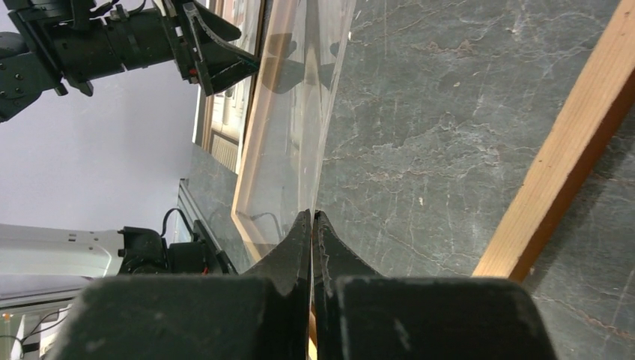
Query: What's nearer the camera in this picture, the spot at column 470, row 186 or the spot at column 228, row 120?
Result: Looks like the spot at column 470, row 186.
Query: Compare the depth of the spot at column 448, row 144 and the spot at column 103, row 262; which is closer to the camera?
Result: The spot at column 448, row 144, by the look of it.
Query: Checking: how far is the spot at column 365, row 175 from my camera right now? Measure in cm.
Result: About 25.8 cm.
